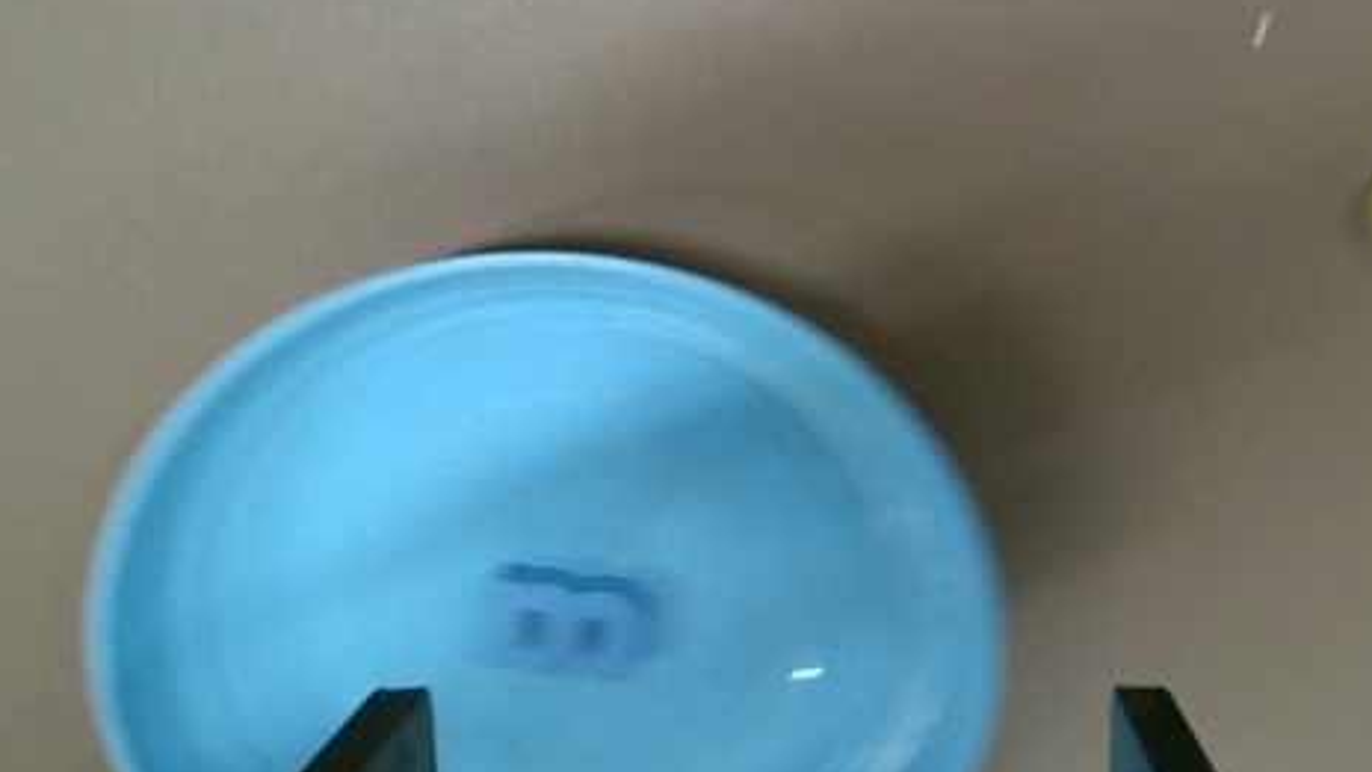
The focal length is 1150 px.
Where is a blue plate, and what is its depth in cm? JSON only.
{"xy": [279, 445], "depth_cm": 24.9}
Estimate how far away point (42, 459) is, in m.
0.259
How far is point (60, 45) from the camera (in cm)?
23.6
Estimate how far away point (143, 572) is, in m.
0.244
